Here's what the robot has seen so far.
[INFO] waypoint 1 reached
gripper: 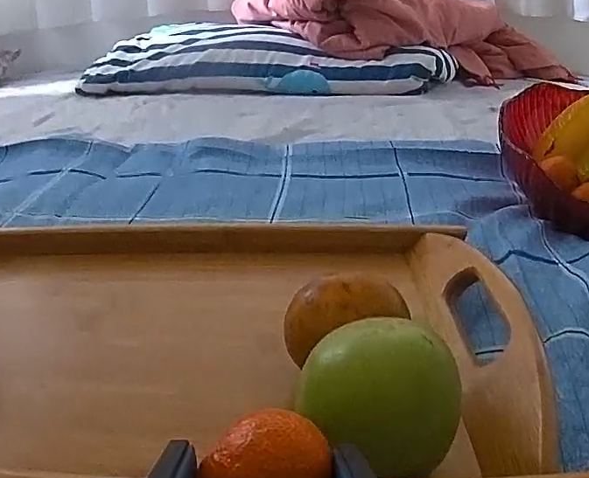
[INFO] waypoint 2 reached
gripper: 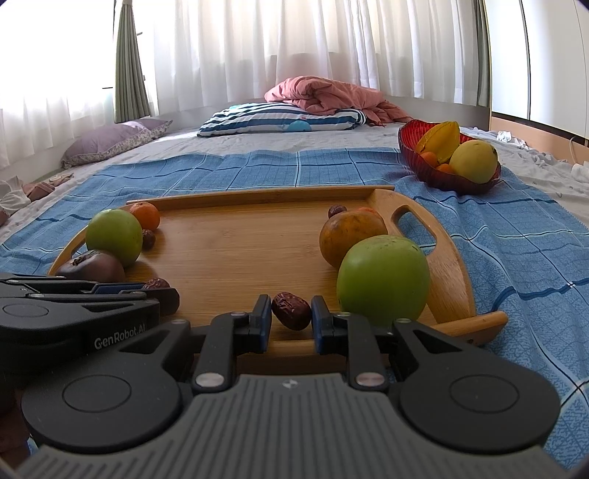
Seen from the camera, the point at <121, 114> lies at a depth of 134.4 cm.
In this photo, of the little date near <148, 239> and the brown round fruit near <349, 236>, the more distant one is the little date.
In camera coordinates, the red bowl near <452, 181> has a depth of 38.8 cm.
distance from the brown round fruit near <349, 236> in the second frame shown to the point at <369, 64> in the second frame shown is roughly 157.7 cm
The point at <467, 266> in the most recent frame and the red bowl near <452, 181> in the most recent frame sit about 23.0 cm from each other.
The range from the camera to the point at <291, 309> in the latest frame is 13.9 cm.
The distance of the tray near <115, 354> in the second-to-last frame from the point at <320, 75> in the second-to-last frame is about 90.4 cm.
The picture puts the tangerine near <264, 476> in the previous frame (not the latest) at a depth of 12.7 cm.
